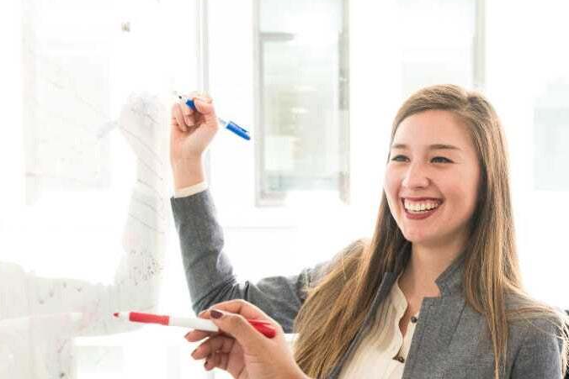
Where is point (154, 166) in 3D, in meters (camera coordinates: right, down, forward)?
(-0.21, -0.04, 1.32)

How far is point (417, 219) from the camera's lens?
4.95 ft

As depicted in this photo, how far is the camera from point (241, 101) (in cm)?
271

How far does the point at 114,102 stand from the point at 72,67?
0.72 ft

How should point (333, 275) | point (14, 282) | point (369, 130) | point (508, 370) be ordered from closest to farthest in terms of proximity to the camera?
point (14, 282), point (508, 370), point (333, 275), point (369, 130)

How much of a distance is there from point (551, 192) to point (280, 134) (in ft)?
3.47

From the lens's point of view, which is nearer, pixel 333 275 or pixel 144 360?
pixel 144 360

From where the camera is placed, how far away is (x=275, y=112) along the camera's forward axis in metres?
2.74

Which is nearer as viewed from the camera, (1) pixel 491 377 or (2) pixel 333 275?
(1) pixel 491 377

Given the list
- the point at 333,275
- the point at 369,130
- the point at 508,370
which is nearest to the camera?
the point at 508,370

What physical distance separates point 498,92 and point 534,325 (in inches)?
62.1

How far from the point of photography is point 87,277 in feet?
2.69

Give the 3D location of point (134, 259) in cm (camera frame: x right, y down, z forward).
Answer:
(-21, 10, 113)

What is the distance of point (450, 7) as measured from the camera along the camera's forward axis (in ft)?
9.20

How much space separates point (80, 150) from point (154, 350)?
583 millimetres

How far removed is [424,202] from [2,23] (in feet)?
3.43

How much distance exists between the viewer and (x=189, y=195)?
1.56 m

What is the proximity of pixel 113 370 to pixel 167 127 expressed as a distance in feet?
2.10

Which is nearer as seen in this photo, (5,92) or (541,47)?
(5,92)

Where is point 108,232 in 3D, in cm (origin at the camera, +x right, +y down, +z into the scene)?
(-21, 5, 94)

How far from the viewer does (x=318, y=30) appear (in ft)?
9.03

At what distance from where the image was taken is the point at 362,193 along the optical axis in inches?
108

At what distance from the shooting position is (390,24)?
2771 mm
